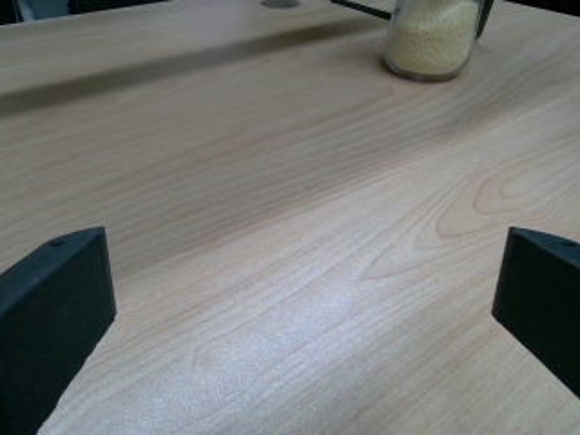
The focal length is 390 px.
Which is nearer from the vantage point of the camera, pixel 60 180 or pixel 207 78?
pixel 60 180

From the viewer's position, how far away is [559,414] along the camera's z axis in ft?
0.570

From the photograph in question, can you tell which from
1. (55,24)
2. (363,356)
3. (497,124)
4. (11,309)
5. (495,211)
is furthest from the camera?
(55,24)

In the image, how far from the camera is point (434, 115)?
1.255ft

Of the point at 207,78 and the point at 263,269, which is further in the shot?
the point at 207,78

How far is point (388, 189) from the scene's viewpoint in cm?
29.3

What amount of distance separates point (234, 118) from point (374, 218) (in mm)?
171

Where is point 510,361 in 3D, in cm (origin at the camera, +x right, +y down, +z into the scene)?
(10.4, 6.8, 19.2)

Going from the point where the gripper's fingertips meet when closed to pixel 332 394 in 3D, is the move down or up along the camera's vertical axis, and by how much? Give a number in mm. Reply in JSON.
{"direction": "down", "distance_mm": 70}

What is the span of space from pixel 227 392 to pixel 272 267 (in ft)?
0.256

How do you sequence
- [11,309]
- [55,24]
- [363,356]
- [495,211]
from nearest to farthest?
[11,309], [363,356], [495,211], [55,24]

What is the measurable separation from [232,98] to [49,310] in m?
0.356

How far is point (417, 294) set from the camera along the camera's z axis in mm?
221

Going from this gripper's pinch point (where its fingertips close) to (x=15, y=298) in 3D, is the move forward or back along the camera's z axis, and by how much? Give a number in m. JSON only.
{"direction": "back", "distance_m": 0.055}

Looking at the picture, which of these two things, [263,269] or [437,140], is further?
[437,140]

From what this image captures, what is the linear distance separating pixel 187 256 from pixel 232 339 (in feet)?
0.214

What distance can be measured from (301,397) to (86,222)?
0.588 ft

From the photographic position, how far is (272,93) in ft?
1.335

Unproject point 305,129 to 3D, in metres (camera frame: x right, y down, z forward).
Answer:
(0.013, -0.079, 0.355)

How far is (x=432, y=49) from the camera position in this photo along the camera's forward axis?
42.1 centimetres

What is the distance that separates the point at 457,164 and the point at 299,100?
0.533 ft

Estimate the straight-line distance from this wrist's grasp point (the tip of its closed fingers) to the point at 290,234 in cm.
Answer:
13.9

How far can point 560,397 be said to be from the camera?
7.06 inches

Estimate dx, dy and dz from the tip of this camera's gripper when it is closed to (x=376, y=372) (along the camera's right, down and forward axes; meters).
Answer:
(0.038, 0.064, 0.070)

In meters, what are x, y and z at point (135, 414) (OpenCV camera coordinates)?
(-0.066, 0.083, 0.162)

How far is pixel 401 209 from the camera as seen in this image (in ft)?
0.909

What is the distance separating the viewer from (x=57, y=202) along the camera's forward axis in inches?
10.47
